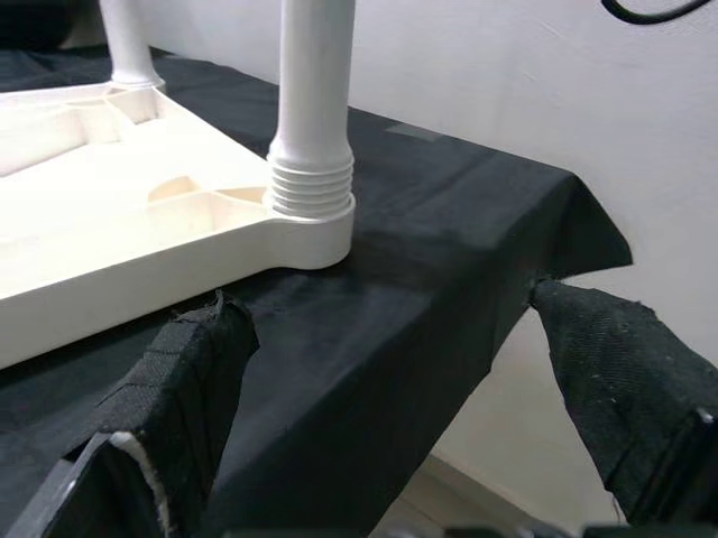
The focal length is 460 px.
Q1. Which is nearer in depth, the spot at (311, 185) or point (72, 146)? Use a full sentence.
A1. From the camera's viewpoint, the closer of the spot at (311, 185) and point (72, 146) is the spot at (311, 185).

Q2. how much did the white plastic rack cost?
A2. Can't tell the price of the rack from a photo.

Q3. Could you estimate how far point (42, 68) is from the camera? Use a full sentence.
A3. In camera coordinates, point (42, 68) has a depth of 64.1 cm.

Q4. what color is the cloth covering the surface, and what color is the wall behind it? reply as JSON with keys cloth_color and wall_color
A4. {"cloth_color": "black", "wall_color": "white"}

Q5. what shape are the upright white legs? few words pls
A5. round, roughly cylindrical posts

